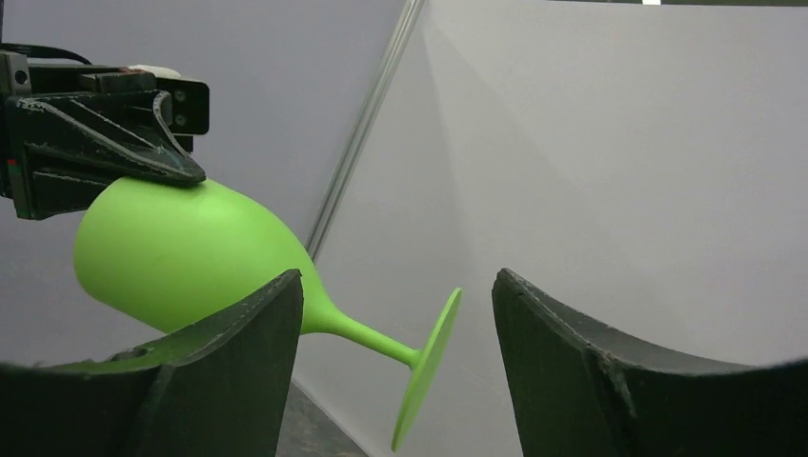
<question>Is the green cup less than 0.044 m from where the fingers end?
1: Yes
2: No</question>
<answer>2</answer>
